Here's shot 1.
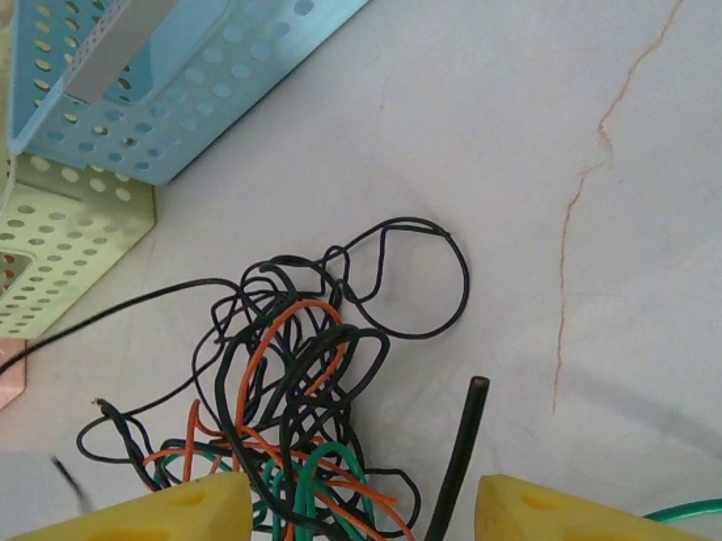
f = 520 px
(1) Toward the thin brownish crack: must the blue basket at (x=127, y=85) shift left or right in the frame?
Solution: right
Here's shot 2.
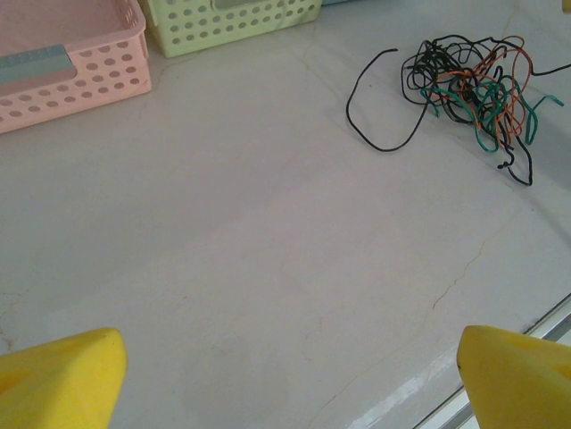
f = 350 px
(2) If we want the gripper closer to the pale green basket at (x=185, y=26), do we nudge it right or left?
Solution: left
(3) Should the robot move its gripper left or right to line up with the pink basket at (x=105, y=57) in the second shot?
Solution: left
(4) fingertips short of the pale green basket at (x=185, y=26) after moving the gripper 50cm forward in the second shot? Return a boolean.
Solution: False
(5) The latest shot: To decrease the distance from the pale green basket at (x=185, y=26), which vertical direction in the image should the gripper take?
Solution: up
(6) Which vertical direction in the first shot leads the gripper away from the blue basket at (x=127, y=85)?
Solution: down
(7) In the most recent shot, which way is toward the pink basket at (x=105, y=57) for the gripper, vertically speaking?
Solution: up
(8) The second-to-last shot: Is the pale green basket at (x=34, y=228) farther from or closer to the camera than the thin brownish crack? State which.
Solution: farther
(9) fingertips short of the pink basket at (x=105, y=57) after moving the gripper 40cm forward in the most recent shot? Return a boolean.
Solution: False
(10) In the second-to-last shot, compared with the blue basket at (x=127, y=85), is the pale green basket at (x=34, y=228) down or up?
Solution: down
